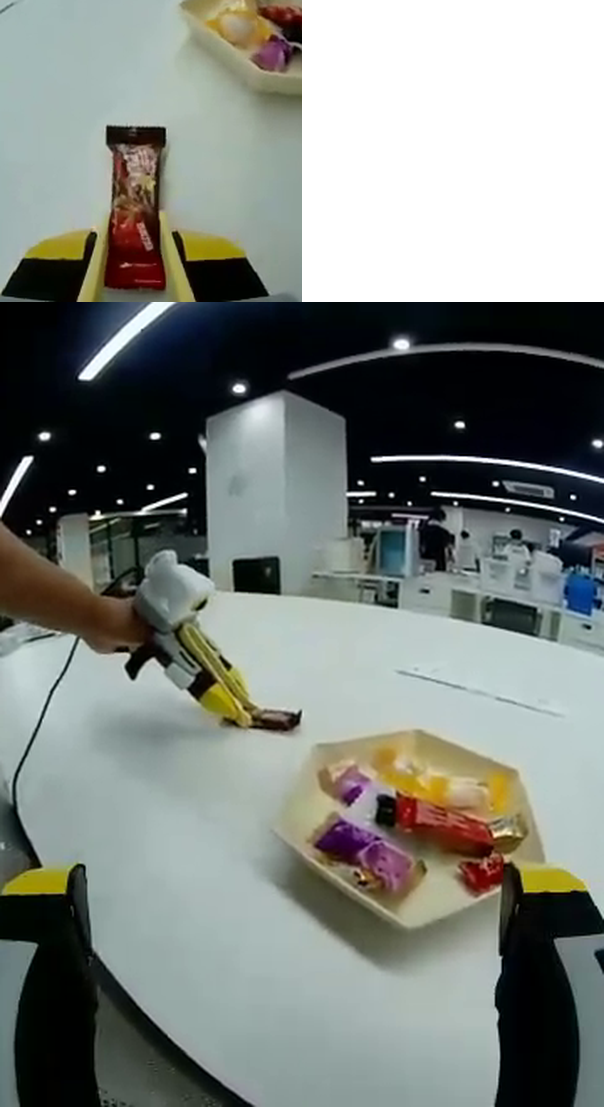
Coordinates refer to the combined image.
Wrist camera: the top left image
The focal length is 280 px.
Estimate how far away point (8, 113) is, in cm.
20.5
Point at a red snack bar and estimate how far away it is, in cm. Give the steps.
Location: (138, 197)
Opposite edges: (111, 207), (158, 208)
Apparent span = √((158 − 111)² + (208 − 207)²) = 47 px
Actual span ≈ 2.6 cm
Depth = focal length × actual span ÷ apparent span = 280 × 2.6 ÷ 47 = 15.5 cm
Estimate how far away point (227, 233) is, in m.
0.139
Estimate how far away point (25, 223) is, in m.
0.145
